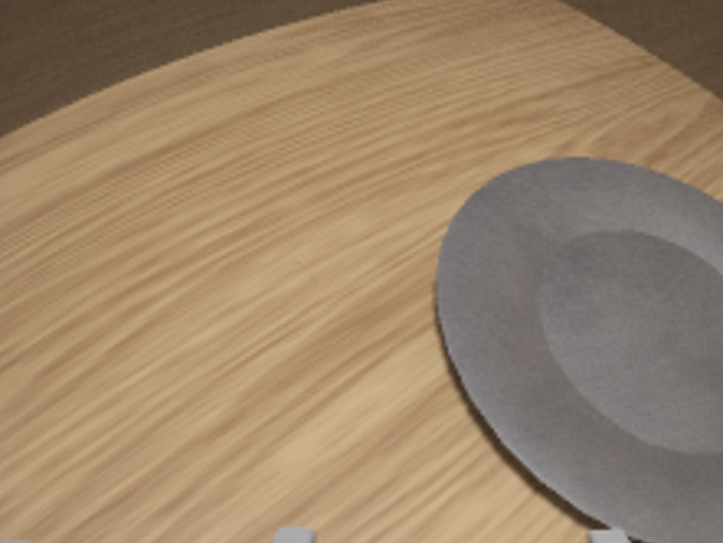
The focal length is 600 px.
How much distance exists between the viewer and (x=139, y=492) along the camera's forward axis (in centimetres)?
21.8

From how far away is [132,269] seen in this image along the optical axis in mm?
293

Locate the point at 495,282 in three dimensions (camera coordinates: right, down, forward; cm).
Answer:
(6.5, 0.5, 28.9)

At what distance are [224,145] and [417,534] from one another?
0.255 metres

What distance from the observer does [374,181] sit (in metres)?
0.349

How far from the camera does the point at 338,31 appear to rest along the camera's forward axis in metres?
0.477

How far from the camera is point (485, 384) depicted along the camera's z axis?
0.805 ft

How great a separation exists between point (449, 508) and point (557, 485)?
0.044m

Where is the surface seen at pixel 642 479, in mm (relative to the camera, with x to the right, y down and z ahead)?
(118, 85, 222)

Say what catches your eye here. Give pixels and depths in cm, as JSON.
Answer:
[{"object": "plate", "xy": [649, 354], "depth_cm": 27.5}]

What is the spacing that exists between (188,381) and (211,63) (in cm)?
27.3

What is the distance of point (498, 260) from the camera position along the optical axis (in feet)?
0.981

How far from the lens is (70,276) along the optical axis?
289mm

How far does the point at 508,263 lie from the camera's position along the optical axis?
29.9 centimetres
